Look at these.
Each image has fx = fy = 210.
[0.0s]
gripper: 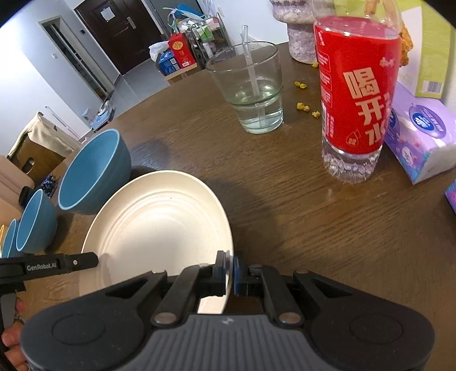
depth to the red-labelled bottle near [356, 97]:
11.2 cm.
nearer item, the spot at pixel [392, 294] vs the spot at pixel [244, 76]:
The spot at pixel [392, 294].
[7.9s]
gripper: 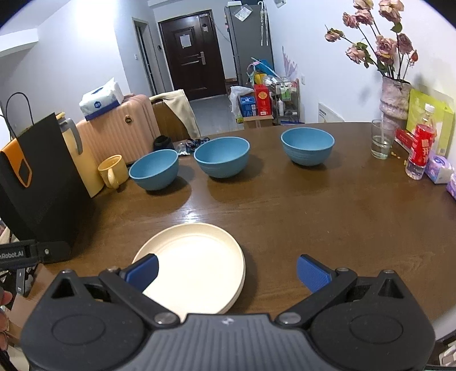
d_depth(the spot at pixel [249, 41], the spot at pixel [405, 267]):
212.4 cm.
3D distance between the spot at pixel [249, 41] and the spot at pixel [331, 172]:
296.7 cm.
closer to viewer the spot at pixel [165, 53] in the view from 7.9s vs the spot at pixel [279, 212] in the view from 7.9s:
The spot at pixel [279, 212] in the view from 7.9s.
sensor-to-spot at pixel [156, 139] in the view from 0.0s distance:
35.4 cm.
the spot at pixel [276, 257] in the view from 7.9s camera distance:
36.6 cm.
